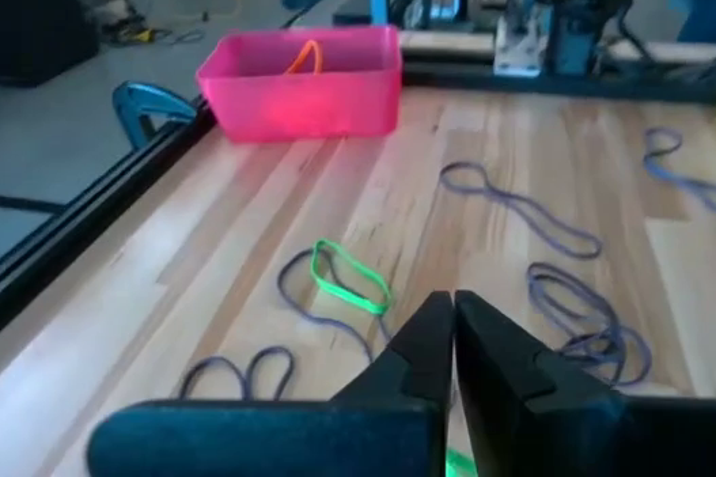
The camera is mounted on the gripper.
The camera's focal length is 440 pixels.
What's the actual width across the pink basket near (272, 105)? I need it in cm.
17.3 centimeters.
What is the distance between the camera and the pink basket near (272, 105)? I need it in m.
0.398 meters.
